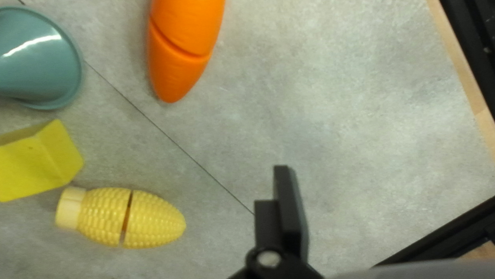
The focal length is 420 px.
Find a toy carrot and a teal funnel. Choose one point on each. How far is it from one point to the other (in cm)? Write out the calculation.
Toy carrot: at (186, 11), depth ≈ 18.7 cm
Teal funnel: at (22, 65), depth ≈ 19.7 cm
Offset in the image plane ≈ 8.3 cm
Depth offset = 19.7 − 18.7 = 1.0 cm
Total distance = √(offset in the image plane² + depth offset²) = √(8.3² + 1.0²) = 8.4 cm
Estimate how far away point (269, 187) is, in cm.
29.0
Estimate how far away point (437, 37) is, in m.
0.242
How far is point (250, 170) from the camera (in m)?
0.280
